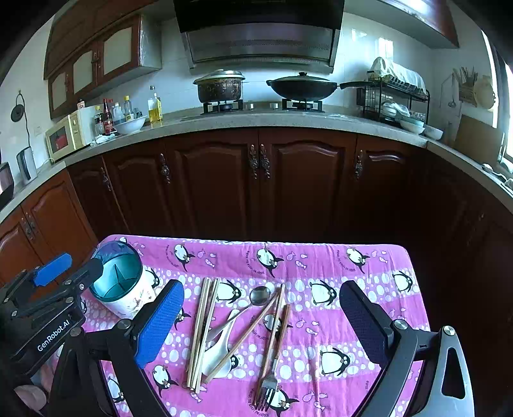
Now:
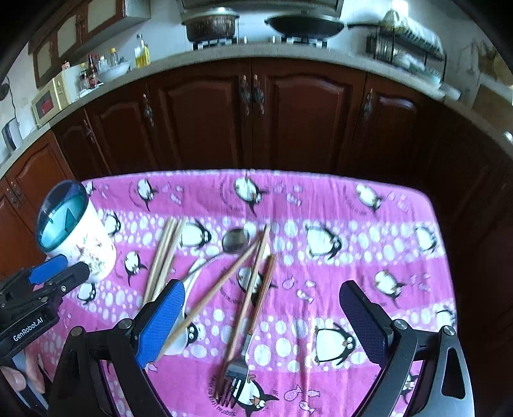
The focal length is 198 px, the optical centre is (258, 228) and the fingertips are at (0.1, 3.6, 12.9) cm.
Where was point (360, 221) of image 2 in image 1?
[350, 275]
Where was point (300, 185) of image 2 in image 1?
[305, 253]
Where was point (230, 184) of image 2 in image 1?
[253, 254]
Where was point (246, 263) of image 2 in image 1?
[269, 312]
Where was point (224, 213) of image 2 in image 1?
[250, 275]
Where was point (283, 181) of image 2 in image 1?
[292, 251]
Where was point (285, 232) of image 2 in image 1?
[295, 288]
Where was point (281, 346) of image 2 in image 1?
[298, 365]
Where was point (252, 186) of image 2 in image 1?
[270, 255]
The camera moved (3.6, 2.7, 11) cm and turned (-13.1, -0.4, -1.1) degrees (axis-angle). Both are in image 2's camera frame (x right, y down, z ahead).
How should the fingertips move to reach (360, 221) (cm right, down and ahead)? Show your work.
Same point in image 1: (350, 275)
Lens distortion: large, but it mostly cancels out here
Without the rotation = (350, 275) rotated by (13.1, 0.4, 1.1) degrees = (349, 231)
Parallax in x = 349 − 360 = -11 px
Pixels from centre = 349 − 258 = 91 px
Depth = (focal length × move right − pixels from centre × move ahead) / parallax = (198 × 3.6 − 91 × 11) / (-11) = (712.8 − 1001) / (-11) = -288.2 / (-11) = 26.2 cm
Right of the camera ≈ 15.0 cm
Down from the camera ≈ -1.0 cm
From the fingertips = (right, down, depth) − fingertips = (15.0, -1.0, 26.2) − (0.1, 3.6, 12.9) = (14.9, -4.6, 13.3) cm
Between the fingers? no
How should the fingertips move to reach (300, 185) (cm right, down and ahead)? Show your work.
Same point in image 1: (305, 253)
Lens distortion: too large to triangulate
Depth by eye ≈ 29.1 cm
Right of the camera ≈ 6.4 cm
Down from the camera ≈ -6.5 cm
From the fingertips = (right, down, depth) − fingertips = (6.4, -6.5, 29.1) − (0.1, 3.6, 12.9) = (6.3, -10.1, 16.2) cm
Between the fingers? no
